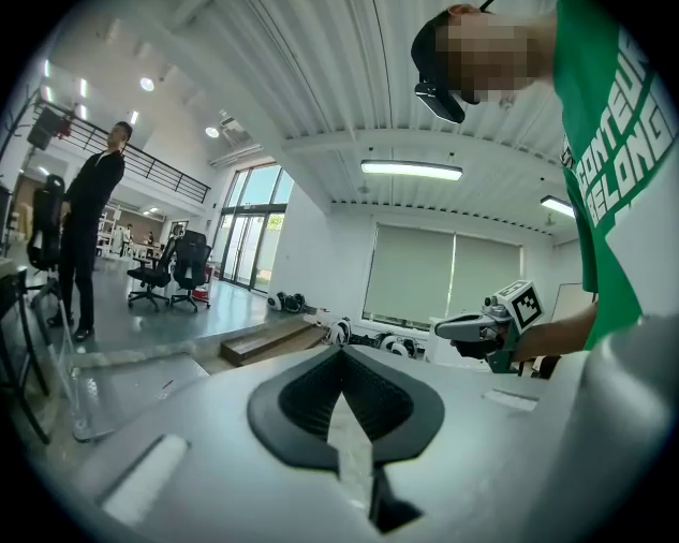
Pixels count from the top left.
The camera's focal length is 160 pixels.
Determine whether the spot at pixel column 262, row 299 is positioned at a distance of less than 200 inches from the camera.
yes
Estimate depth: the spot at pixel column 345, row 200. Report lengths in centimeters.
about 332.9 centimeters
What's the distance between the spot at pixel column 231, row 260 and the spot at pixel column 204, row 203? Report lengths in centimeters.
about 306.8 centimeters
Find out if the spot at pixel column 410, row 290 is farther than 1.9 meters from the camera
yes
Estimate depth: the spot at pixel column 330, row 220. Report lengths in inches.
about 141.4 inches
